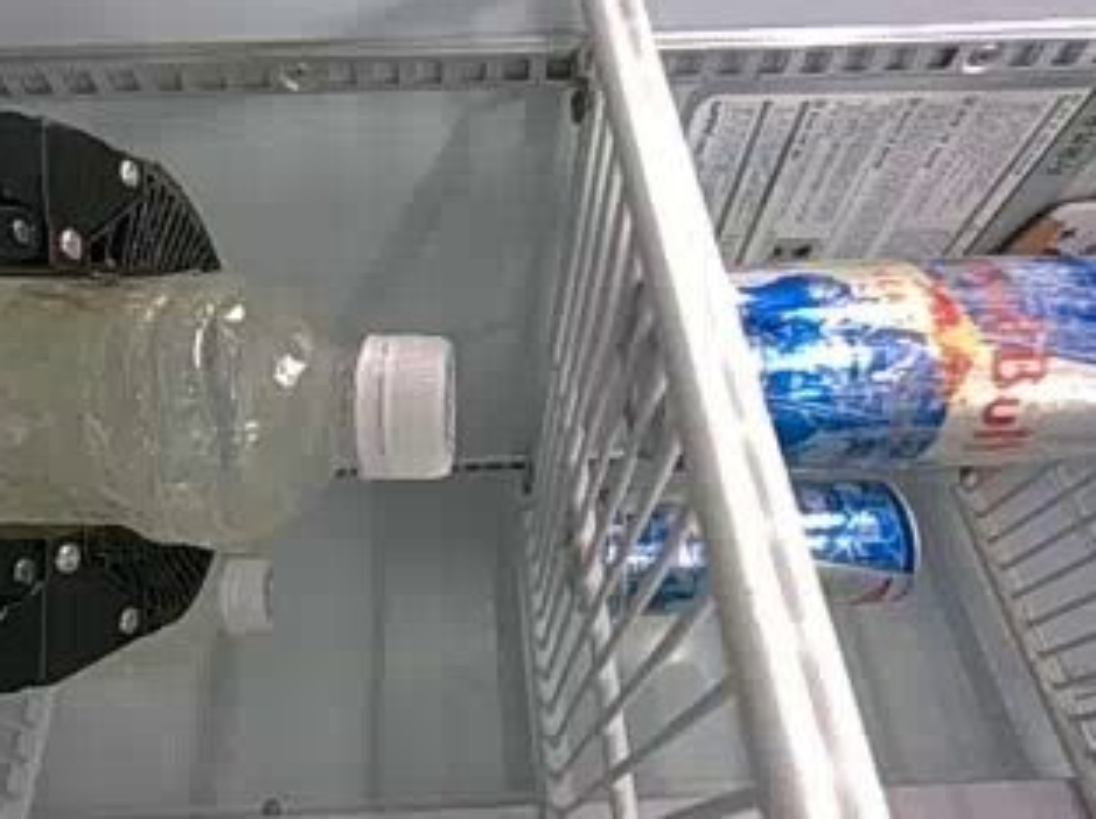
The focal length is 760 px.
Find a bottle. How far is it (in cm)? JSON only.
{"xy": [148, 407], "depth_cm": 13.6}
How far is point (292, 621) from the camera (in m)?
0.463
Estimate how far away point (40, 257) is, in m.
0.130
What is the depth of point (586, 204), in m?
0.257
